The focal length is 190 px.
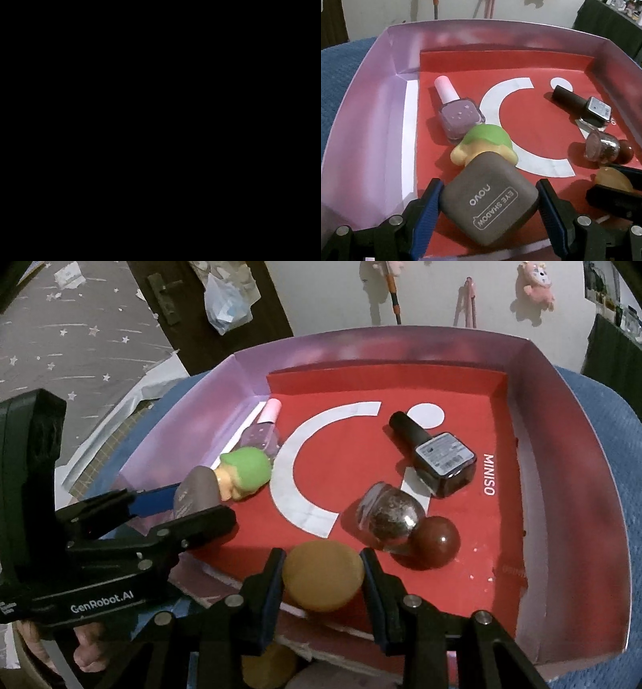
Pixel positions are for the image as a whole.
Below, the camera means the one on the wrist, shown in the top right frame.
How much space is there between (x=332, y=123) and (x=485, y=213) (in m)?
0.190

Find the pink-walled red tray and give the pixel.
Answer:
[359, 128]

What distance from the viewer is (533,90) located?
22.6 cm

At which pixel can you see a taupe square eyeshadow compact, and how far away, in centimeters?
(490, 199), 9.8 centimeters

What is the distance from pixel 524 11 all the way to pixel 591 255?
1520 millimetres

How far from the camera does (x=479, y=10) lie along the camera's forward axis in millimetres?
1171

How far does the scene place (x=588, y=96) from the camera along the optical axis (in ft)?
0.752

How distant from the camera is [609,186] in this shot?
0.364ft

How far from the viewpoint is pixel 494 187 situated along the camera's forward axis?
10.0cm

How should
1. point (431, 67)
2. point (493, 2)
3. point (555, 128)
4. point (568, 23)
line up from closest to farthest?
point (555, 128), point (431, 67), point (493, 2), point (568, 23)

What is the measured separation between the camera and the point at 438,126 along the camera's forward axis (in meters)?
0.178

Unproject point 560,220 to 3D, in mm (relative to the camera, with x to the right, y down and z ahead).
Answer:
(35, 41, 75)

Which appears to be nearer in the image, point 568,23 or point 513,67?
point 513,67

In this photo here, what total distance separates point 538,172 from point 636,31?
1269mm

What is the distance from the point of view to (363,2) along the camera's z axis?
0.916 meters

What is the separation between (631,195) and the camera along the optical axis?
0.093m

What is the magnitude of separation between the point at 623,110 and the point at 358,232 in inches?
12.47

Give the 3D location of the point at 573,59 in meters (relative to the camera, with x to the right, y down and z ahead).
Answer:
(0.135, -0.105, 0.247)

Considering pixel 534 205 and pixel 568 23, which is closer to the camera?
pixel 534 205
